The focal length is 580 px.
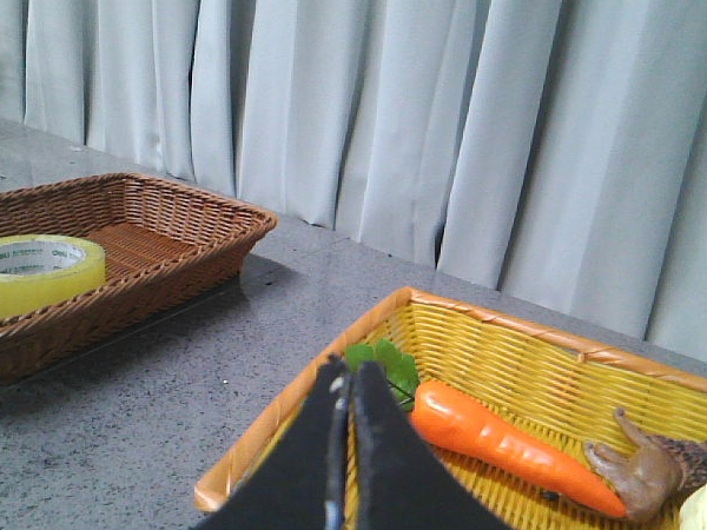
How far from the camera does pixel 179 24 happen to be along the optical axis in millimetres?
826

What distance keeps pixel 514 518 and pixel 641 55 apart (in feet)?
1.41

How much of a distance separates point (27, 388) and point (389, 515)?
425 millimetres

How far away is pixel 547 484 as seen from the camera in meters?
0.36

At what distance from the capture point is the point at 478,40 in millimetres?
634

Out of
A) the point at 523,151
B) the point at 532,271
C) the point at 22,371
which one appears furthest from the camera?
the point at 532,271

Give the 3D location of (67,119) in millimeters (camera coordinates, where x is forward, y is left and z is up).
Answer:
(1049, 521, 266)

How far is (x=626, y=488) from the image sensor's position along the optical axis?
36.1 centimetres

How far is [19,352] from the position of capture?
15.48 inches

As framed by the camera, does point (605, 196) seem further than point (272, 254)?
No

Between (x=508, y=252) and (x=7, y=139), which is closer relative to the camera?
(x=508, y=252)

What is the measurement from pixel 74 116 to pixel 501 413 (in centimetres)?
93.1

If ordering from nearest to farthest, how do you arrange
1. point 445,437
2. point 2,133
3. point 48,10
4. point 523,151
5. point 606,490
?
point 606,490 → point 445,437 → point 523,151 → point 48,10 → point 2,133

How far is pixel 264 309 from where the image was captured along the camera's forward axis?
570 mm

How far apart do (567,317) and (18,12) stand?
1063 millimetres

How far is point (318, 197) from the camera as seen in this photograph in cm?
79.6

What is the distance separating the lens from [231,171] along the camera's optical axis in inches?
34.22

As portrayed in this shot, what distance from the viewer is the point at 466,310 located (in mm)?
481

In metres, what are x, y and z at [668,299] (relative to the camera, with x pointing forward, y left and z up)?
(0.613, -0.330, -0.036)

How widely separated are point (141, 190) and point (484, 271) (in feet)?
1.39

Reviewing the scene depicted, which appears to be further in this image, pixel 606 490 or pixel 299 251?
pixel 299 251

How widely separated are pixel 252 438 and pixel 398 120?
458 millimetres

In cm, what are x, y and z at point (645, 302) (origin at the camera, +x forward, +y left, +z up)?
(61.7, -30.8, -3.9)
